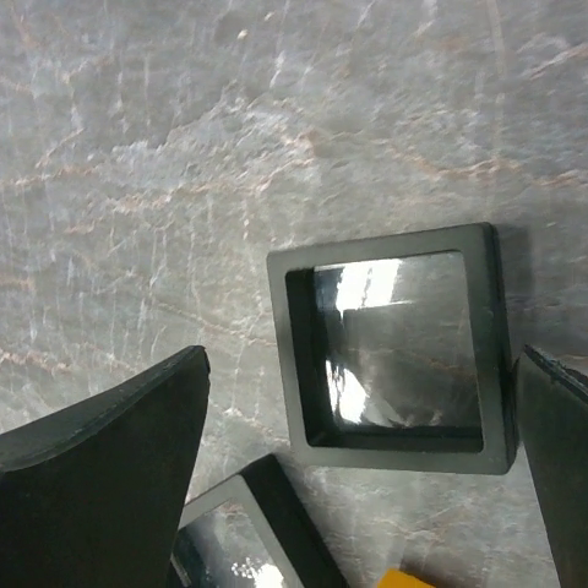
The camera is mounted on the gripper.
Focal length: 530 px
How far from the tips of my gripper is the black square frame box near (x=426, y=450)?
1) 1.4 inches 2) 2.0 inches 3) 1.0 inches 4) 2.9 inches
1) 1.4 inches
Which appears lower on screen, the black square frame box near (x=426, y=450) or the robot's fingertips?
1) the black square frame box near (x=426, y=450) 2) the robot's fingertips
1) the black square frame box near (x=426, y=450)
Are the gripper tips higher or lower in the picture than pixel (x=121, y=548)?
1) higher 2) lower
1) higher
